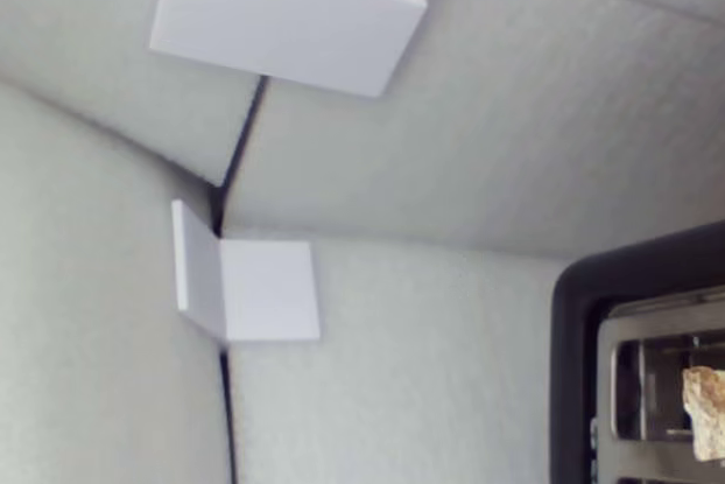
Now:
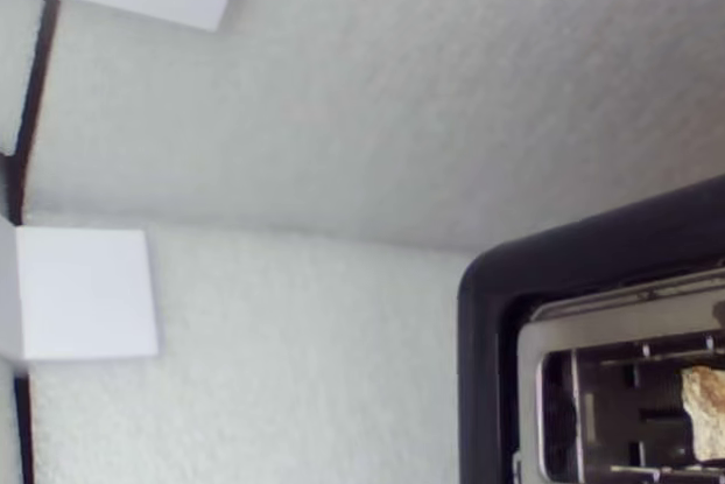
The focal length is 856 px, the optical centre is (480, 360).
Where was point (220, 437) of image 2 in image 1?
[366, 403]
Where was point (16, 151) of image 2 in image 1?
[223, 183]
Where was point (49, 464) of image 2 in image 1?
[245, 417]
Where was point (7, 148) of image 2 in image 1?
[218, 181]
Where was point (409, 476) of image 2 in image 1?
[509, 439]
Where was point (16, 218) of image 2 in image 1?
[218, 232]
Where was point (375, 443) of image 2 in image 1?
[483, 412]
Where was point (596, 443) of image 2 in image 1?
[656, 412]
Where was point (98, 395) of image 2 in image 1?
[278, 368]
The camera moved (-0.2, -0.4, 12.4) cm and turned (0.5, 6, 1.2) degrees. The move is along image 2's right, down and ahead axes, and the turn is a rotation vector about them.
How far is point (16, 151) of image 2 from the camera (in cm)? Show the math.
In image 1: (223, 183)
Lens distortion: too large to triangulate
Estimated depth ≈ 44.6 cm
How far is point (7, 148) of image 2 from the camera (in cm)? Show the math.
In image 1: (218, 181)
Lens distortion: too large to triangulate
Estimated depth ≈ 44.4 cm
